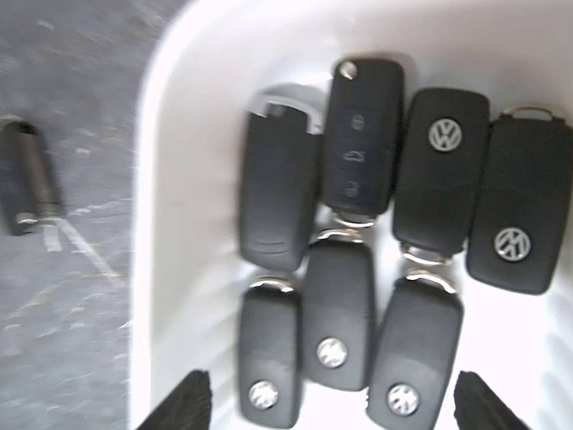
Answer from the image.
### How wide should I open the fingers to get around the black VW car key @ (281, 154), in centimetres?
about 3.7 cm

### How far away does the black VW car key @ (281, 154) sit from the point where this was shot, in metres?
about 0.158 m

